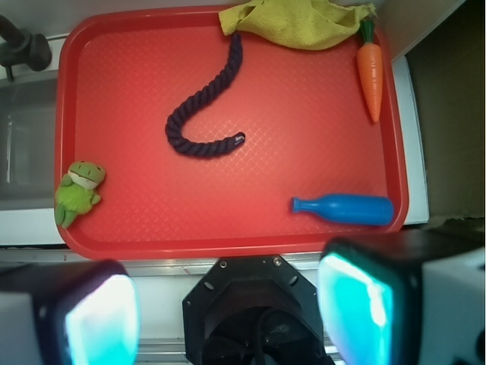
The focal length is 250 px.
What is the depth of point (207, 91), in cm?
29.9
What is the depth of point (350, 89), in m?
0.32
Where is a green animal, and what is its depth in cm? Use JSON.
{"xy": [78, 191], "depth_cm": 26.7}
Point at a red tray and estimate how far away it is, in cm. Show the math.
Pixel: (304, 227)
Endpoints: (56, 140), (398, 120)
Span in the image = sqrt((398 - 56)^2 + (140 - 120)^2) = 343 px
Actual span: about 42.3 cm
Depth = focal length * actual span / span in the image = 250 * 42.3 / 343 = 30.8 cm
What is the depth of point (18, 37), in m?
0.28
